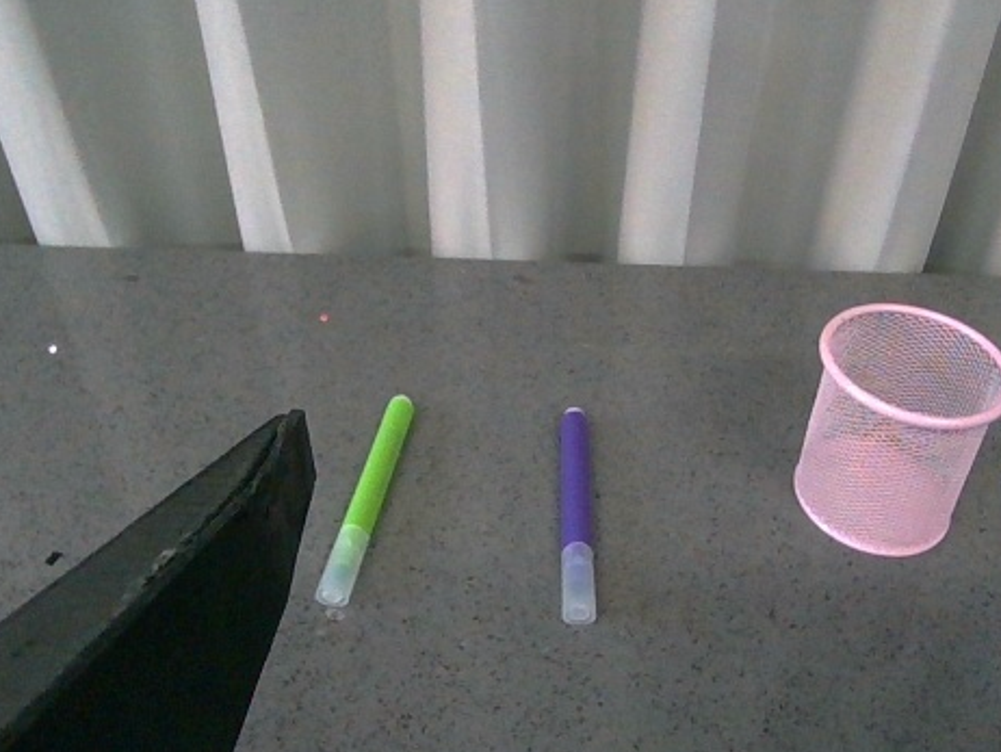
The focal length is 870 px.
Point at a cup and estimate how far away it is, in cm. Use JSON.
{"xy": [913, 384], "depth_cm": 46.2}
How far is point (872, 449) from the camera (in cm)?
40.7
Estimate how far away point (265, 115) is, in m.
0.59
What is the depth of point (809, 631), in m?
0.39
